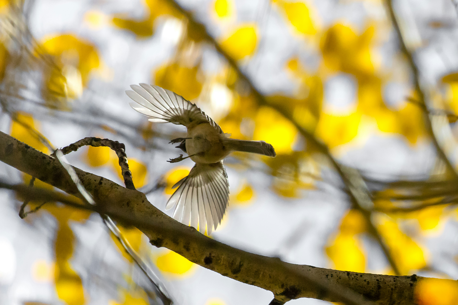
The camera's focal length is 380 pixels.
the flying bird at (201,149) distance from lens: 0.379 m
